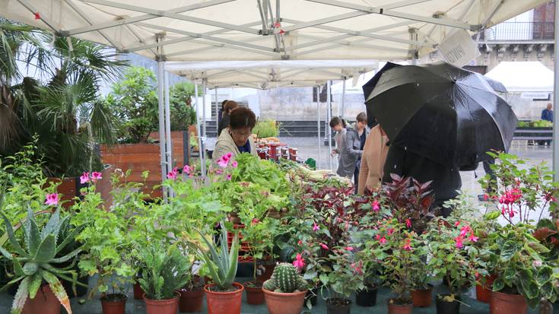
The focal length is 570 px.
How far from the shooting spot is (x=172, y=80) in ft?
91.0

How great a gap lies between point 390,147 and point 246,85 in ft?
33.2

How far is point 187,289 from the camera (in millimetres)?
2531

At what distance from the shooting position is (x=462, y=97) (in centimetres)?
324

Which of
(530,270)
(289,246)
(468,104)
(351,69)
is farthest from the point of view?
(351,69)

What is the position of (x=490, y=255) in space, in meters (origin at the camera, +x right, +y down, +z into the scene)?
(0.88, 0.41, 2.37)

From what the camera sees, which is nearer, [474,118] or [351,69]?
[474,118]

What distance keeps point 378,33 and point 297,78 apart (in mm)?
5102

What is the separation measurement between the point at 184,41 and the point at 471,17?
2681 millimetres

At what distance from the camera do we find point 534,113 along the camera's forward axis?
31000 mm

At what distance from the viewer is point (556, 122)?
2979 mm

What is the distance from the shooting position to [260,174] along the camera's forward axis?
11.1ft

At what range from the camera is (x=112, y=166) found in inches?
330

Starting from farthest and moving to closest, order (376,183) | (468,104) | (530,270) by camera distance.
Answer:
(376,183) → (468,104) → (530,270)

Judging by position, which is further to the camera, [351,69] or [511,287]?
[351,69]

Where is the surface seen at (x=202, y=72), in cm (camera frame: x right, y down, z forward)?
(-131, -144, 968)

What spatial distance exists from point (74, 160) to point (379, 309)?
15.3 feet

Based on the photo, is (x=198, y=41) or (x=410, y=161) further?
(x=198, y=41)

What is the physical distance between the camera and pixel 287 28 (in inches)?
174

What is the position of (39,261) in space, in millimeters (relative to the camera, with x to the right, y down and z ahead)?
(-1011, 438, 2393)

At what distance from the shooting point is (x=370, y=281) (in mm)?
2582

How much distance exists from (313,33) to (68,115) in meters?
2.78

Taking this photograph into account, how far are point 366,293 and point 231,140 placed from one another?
205 centimetres
